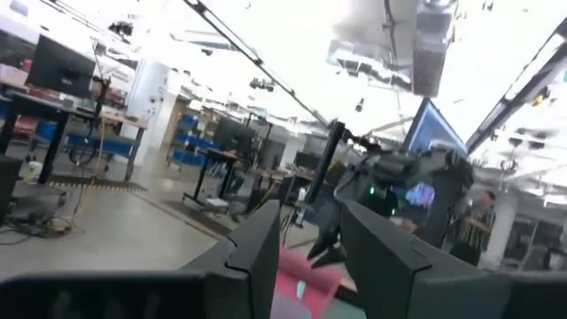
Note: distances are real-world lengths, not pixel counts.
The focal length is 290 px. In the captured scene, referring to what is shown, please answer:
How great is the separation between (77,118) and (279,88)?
123.94 inches

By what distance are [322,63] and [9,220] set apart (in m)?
3.91

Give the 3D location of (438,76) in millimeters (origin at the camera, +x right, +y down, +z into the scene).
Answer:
(1819, -1024, 3411)

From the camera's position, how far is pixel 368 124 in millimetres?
5142

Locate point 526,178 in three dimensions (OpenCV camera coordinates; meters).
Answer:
(3.362, 0.229, 3.966)

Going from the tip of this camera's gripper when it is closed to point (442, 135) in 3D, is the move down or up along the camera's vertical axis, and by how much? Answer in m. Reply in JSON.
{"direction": "up", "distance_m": 0.120}

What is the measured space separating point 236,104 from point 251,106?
0.32 meters

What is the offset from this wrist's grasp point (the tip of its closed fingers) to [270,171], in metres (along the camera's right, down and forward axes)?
(-0.292, 0.150, 5.130)

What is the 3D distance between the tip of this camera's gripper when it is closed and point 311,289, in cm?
69.2

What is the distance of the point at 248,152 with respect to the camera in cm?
479.2

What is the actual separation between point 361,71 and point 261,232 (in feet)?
14.43

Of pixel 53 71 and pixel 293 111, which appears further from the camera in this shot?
pixel 293 111

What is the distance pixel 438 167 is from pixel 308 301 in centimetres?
41.1

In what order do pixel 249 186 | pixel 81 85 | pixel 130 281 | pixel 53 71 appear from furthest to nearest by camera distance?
1. pixel 249 186
2. pixel 81 85
3. pixel 53 71
4. pixel 130 281

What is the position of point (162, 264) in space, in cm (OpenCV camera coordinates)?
(-106.1, 87.8, 244.8)

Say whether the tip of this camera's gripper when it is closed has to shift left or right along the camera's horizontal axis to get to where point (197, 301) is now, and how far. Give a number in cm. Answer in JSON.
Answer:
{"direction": "left", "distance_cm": 2.1}

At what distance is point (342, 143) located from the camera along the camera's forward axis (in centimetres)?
129.7

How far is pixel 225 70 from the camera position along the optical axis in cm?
522.1

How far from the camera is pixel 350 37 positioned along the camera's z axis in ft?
11.65

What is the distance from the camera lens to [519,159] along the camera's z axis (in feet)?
13.18

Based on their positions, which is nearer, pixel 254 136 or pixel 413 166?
pixel 413 166

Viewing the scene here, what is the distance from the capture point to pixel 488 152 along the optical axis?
162.18 inches

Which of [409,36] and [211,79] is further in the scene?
[211,79]

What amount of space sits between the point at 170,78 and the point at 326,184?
5.20m

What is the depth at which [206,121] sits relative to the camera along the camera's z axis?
5.57m

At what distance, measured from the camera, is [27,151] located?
131.32 inches

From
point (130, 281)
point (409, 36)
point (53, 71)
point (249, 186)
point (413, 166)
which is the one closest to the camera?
point (130, 281)
